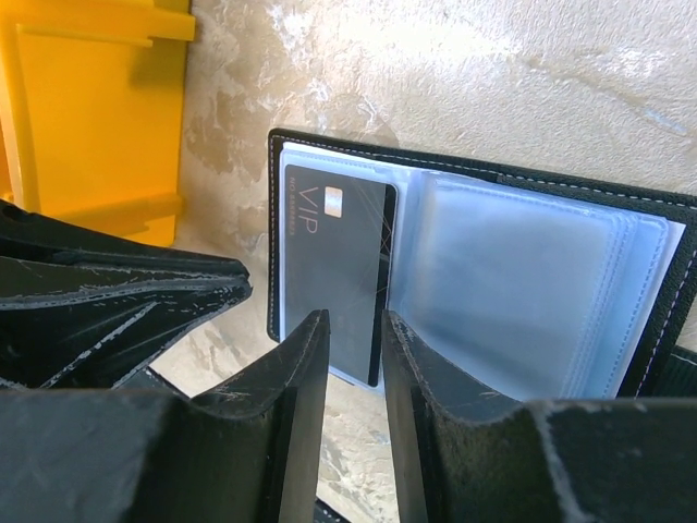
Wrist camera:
> farther from camera: pixel (310, 437) or pixel (413, 186)?
Pixel (413, 186) is further.
> I'm wondering how far pixel (607, 232) is from pixel (305, 272).
My estimate is 12 cm.
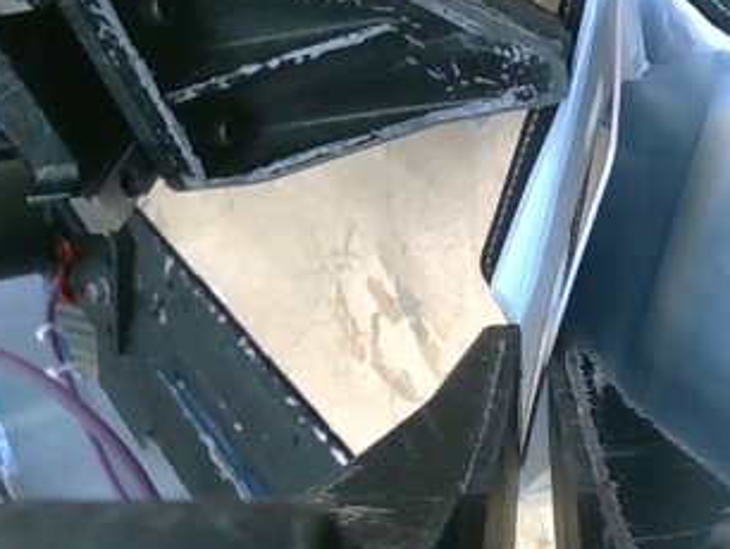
> farther from camera: pixel (471, 356) or pixel (56, 165)?
Pixel (56, 165) is further.
> I'm wondering how far pixel (149, 87) is from pixel (394, 299).
My estimate is 11 cm.
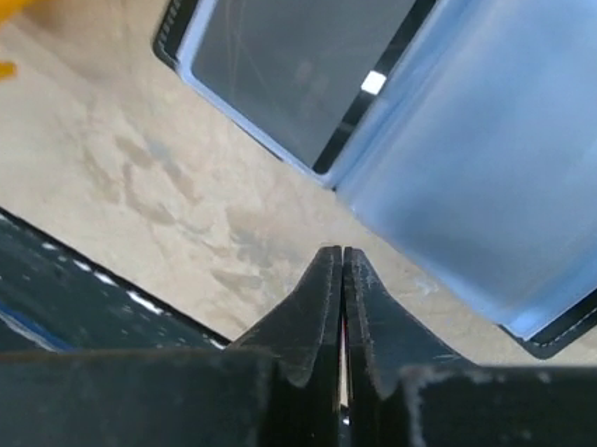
> farther from camera: pixel (450, 187) or pixel (94, 184)?
Pixel (94, 184) is further.
> I'm wondering how far pixel (566, 244) is from pixel (201, 201).
My estimate is 13 cm.
